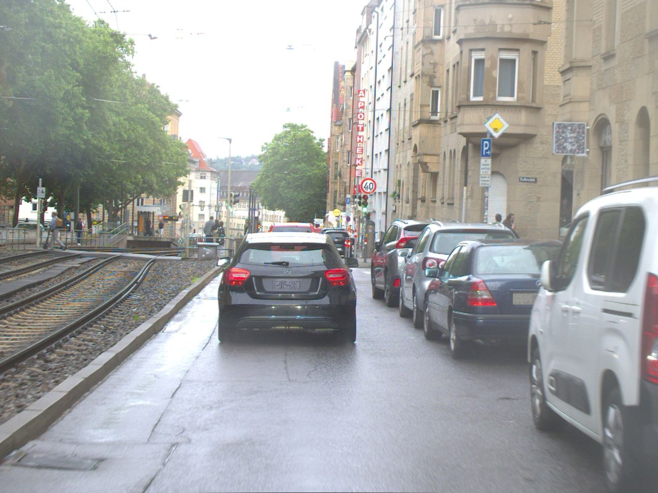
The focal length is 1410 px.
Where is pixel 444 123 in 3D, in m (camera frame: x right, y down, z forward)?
(4.89, -5.20, 59.84)

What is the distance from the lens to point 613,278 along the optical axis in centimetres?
768

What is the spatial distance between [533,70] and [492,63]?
1623 millimetres

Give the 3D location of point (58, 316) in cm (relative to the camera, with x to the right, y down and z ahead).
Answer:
(-441, 114, 2296)

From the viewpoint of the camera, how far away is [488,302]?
604 inches

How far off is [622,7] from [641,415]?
2325cm

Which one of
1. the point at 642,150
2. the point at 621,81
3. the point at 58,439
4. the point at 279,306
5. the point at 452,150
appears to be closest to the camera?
the point at 58,439

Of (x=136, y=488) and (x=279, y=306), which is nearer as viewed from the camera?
(x=136, y=488)

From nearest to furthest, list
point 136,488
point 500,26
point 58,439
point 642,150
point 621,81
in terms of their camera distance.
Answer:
point 136,488 → point 58,439 → point 642,150 → point 621,81 → point 500,26

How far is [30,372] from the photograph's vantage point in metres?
13.6

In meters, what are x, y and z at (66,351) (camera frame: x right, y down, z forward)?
(-2.95, 1.17, 15.78)

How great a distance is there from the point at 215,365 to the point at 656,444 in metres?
8.35

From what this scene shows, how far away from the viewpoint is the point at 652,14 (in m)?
26.6

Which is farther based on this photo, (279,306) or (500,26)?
(500,26)

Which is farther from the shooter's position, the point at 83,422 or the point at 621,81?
the point at 621,81

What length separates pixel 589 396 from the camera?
28.2ft

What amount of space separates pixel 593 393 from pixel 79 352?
341 inches

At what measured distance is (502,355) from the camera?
1525 centimetres

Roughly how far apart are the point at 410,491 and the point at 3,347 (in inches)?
394

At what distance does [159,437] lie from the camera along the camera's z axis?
398 inches

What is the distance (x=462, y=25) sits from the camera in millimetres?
58274

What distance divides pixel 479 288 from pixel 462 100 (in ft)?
138

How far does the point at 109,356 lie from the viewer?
1487cm
